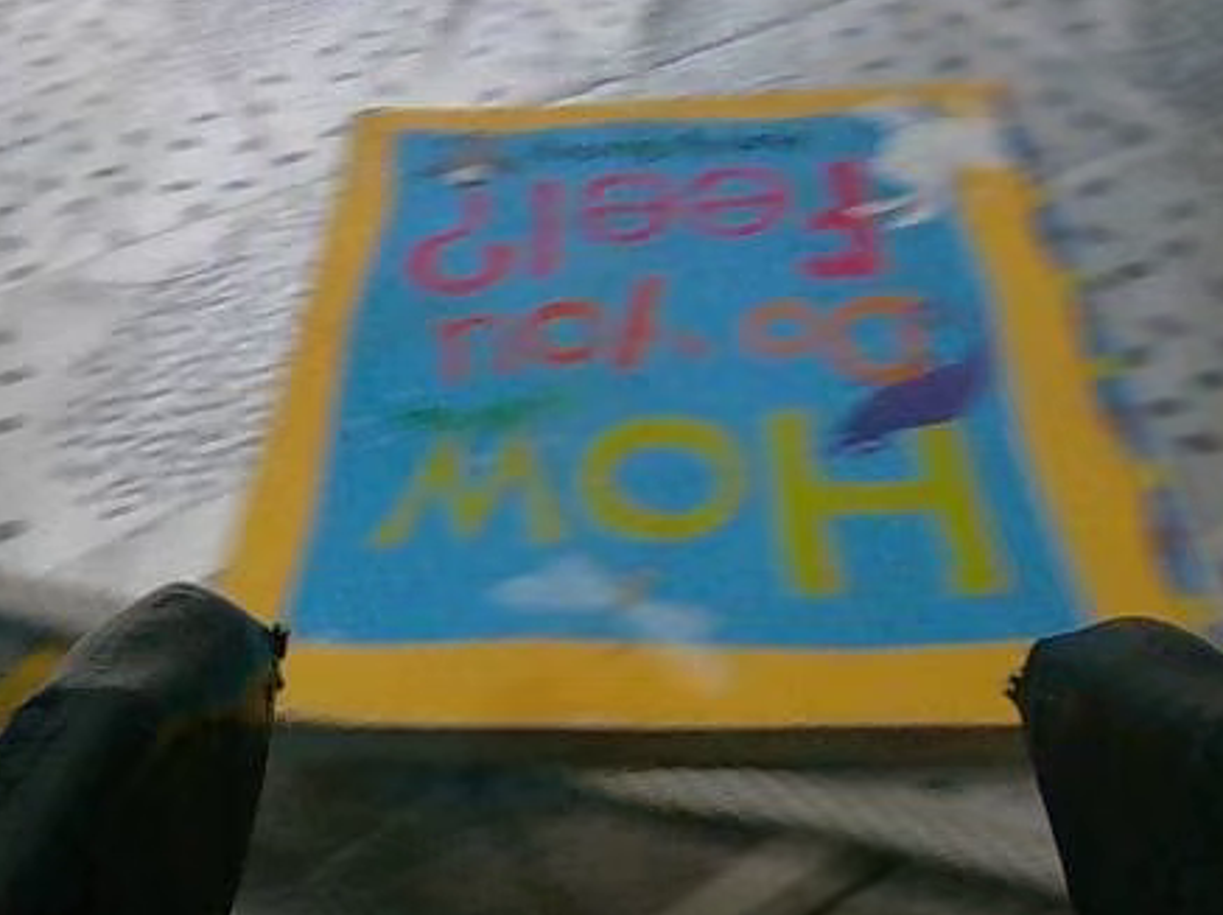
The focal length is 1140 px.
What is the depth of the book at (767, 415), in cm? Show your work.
True size: about 17.2 cm
Edge pixels: (268, 440), (1126, 398)
Apparent size = sqrt((1126 - 268)^2 + (440 - 398)^2) = 859 px
Depth = focal length * true size / apparent size = 1140 * 17.2 / 859 = 22.8 cm
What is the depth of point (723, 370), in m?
0.236
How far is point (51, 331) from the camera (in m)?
0.283
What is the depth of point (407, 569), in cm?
20.9
